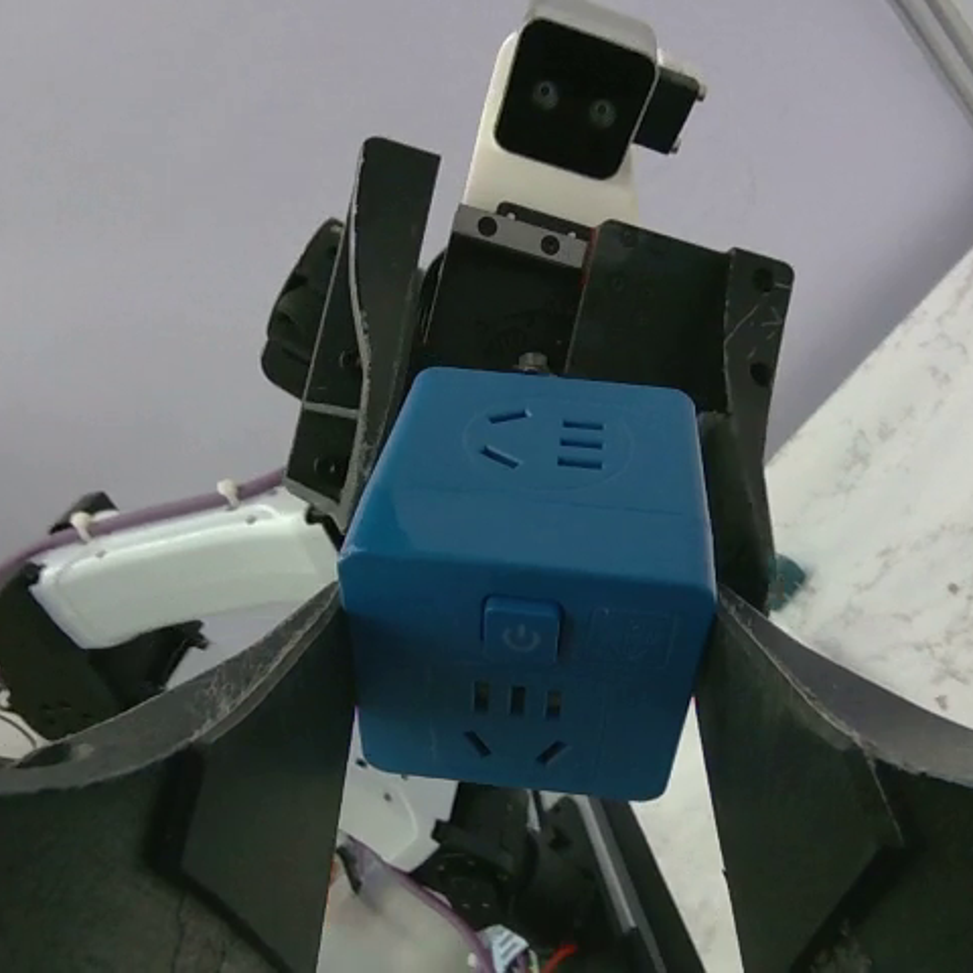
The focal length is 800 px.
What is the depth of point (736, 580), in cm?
16.8
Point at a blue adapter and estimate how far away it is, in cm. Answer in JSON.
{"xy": [530, 586], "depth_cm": 12.4}
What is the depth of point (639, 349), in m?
0.234
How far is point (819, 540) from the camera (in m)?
0.658
